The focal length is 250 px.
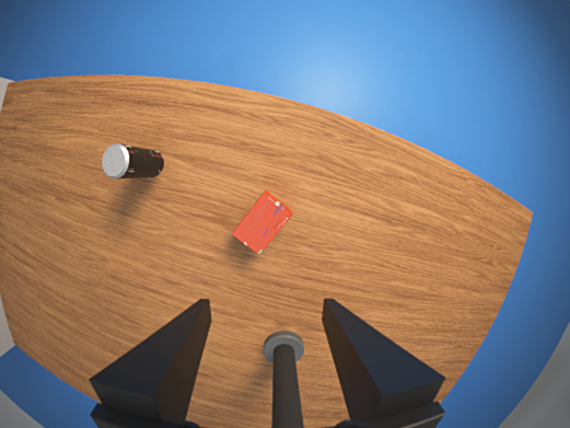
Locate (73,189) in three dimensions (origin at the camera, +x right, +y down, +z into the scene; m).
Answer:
(-0.483, -0.061, 0.422)

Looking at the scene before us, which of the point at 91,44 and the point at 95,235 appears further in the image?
the point at 91,44

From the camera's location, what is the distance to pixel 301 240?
46.2cm

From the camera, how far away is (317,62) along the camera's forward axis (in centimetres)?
101.8

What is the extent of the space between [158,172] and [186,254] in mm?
169

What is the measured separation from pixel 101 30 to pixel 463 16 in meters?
2.29

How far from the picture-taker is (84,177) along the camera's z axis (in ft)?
1.38

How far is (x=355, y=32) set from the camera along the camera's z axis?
99.6 cm

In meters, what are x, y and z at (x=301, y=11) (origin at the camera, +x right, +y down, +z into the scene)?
(0.099, -1.028, 0.968)

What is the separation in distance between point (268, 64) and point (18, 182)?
3.588 feet

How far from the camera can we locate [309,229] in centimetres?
45.9

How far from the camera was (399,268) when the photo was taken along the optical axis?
481mm

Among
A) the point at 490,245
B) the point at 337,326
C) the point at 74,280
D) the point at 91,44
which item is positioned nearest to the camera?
the point at 337,326

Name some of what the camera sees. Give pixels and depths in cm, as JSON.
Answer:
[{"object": "can", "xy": [131, 162], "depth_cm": 30.9}, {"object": "box", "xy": [263, 222], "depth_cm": 39.6}]

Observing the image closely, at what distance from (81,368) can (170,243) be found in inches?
24.50

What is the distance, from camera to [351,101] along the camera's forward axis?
105.3 centimetres

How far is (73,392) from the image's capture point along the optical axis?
128.2 centimetres

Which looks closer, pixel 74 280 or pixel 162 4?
pixel 74 280
